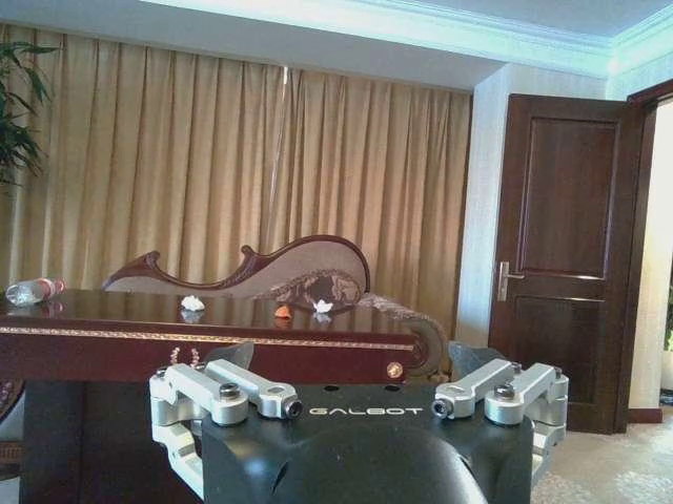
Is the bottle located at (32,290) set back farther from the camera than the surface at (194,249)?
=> nope
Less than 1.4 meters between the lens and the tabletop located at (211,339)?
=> yep
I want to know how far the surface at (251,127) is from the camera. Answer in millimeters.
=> It's roughly 3097 millimeters from the lens.
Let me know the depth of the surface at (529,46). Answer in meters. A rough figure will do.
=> I'd estimate 2.59 meters.
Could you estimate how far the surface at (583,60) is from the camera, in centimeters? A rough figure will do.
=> It's 265 centimeters away.
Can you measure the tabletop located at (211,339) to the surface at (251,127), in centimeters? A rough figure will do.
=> Straight line: 241 centimeters.
